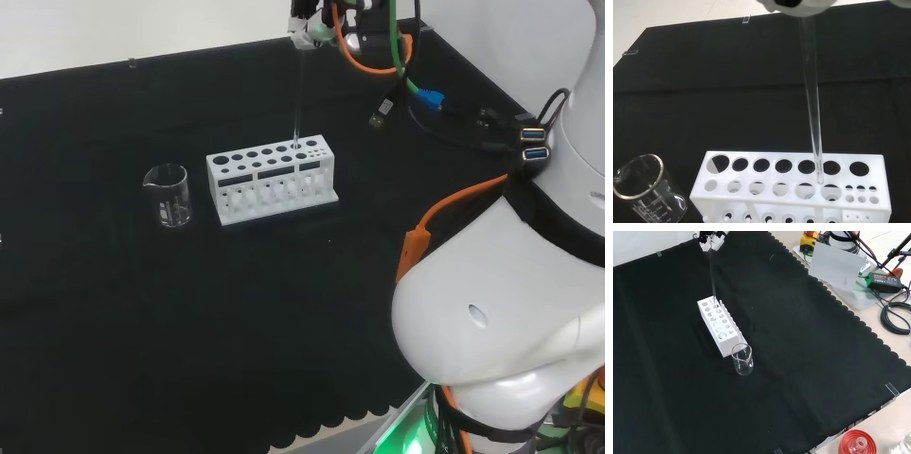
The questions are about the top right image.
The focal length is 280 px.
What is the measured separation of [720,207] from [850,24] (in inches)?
22.00

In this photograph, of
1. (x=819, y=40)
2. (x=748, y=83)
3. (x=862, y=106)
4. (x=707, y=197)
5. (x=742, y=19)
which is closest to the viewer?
(x=707, y=197)

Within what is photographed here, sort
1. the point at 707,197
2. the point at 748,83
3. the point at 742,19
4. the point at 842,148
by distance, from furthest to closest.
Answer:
the point at 742,19, the point at 748,83, the point at 842,148, the point at 707,197

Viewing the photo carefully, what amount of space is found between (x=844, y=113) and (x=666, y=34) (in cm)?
63.1

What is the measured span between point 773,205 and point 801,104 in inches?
8.52

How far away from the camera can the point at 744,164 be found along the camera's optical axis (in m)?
0.409

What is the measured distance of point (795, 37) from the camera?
736mm

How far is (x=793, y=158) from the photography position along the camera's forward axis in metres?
0.362

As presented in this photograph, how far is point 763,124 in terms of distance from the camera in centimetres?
53.4

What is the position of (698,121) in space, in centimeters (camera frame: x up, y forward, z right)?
(-1.9, 57.3, -13.2)

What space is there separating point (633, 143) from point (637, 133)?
0.087ft

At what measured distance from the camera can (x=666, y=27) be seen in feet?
3.024

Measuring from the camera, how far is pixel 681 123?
579 mm

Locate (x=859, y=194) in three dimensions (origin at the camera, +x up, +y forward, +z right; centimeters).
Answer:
(-9.1, 31.6, 10.6)

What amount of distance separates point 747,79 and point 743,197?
14.02 inches

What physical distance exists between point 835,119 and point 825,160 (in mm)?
174

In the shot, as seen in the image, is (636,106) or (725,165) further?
(636,106)

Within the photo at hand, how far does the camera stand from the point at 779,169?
394 millimetres

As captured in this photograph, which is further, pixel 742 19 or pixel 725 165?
pixel 742 19

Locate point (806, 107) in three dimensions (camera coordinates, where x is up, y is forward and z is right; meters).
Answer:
(0.009, 0.547, 0.083)

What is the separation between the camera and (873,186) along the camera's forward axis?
1.048 ft

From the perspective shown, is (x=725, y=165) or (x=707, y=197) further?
(x=725, y=165)

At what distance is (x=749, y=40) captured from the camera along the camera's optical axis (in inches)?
30.25
